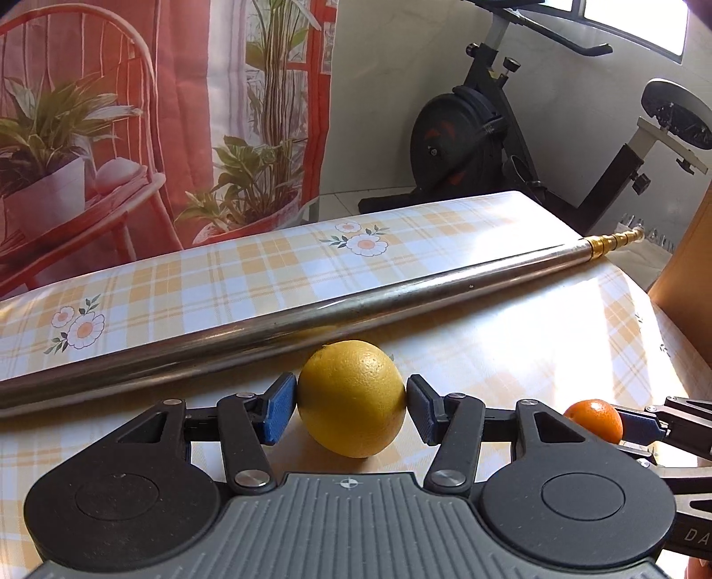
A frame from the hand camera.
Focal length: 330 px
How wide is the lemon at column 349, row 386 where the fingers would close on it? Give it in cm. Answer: Roughly 4.7 cm.
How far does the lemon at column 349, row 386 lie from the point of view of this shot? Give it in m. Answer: 0.132 m, roughly.
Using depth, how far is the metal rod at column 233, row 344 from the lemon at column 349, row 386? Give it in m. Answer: The distance is about 0.090 m.
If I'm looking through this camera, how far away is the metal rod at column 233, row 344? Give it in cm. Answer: The metal rod at column 233, row 344 sits about 18.9 cm away.
